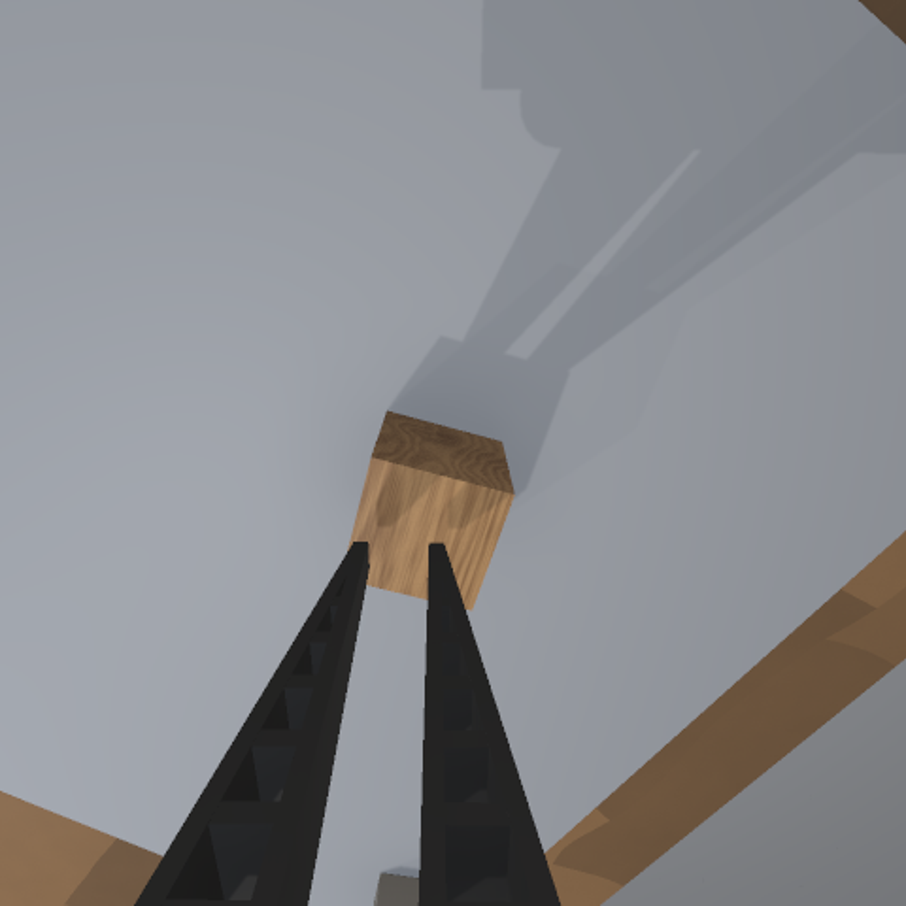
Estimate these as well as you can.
Before grasping the cube located at (431, 504), what lateral and vertical alignment move is needed?
right: 9mm / up: 10mm
Tell me how the hand must move, in its own frame, to be at the spot at (833, 399).
right: 141mm / up: 30mm / forward: 48mm
From the tips of the fingers, how far forward along the approach axis is the cube located at (431, 504)?
around 11mm
